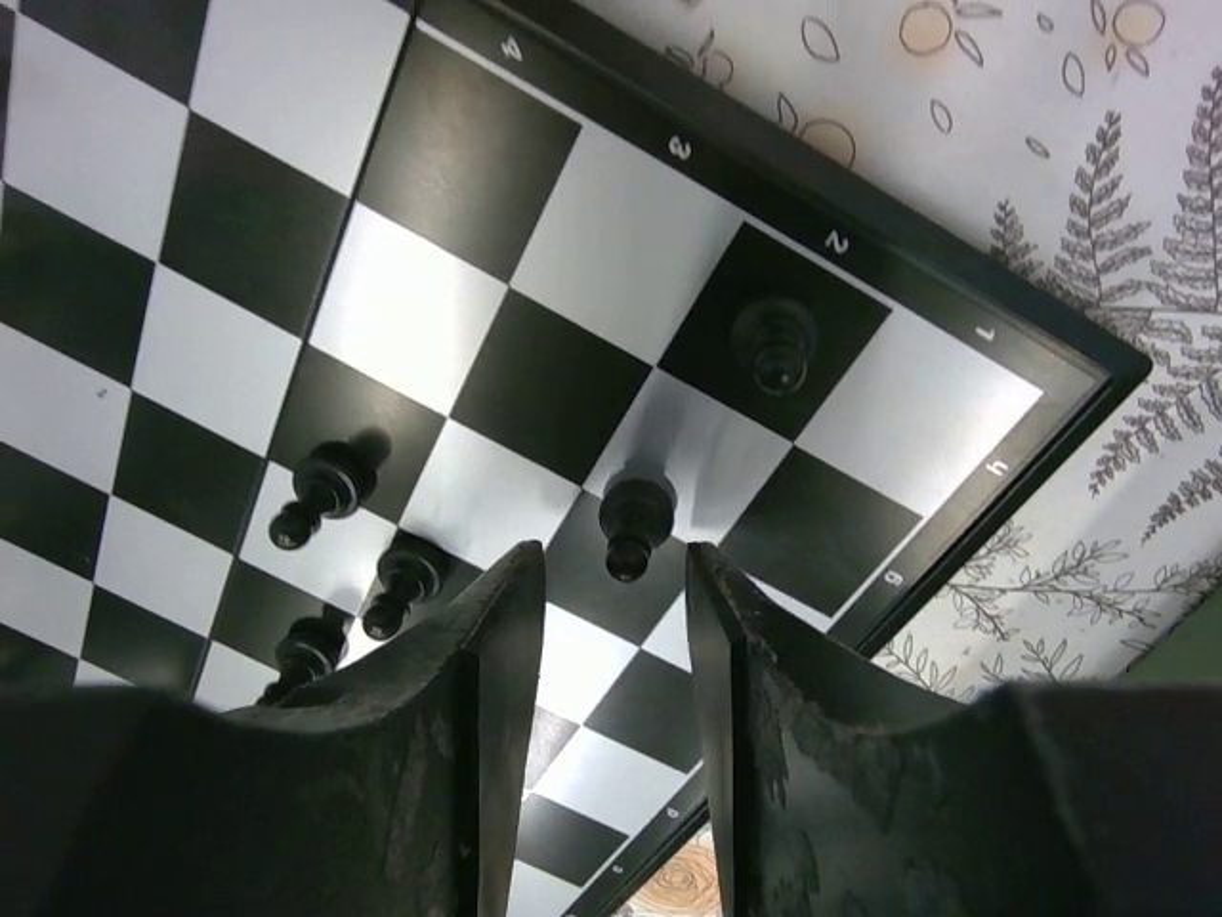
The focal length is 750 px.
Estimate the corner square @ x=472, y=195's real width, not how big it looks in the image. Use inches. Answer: 1.2 inches or so.
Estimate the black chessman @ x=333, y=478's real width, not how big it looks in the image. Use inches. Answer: 0.5 inches or so.
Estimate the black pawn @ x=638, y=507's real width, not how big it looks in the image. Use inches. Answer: 0.5 inches or so.
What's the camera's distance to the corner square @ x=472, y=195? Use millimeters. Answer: Estimated at 133 millimeters.
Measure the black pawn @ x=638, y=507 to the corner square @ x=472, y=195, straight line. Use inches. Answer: Somewhere around 2.6 inches.
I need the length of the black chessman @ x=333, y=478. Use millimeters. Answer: About 27 millimeters, I think.
